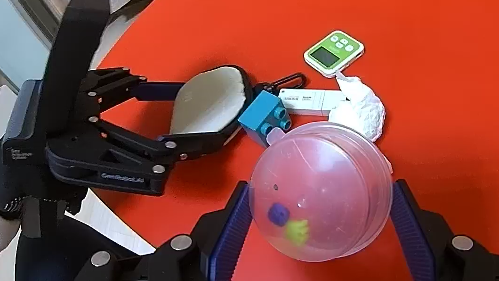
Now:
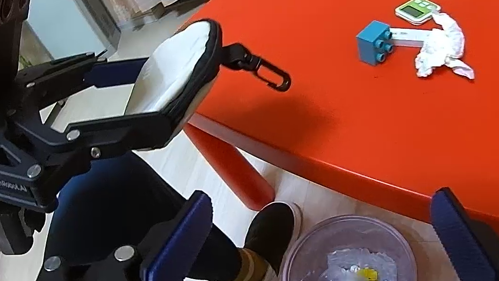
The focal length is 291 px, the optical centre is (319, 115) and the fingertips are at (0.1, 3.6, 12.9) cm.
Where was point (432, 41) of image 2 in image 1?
[340, 117]
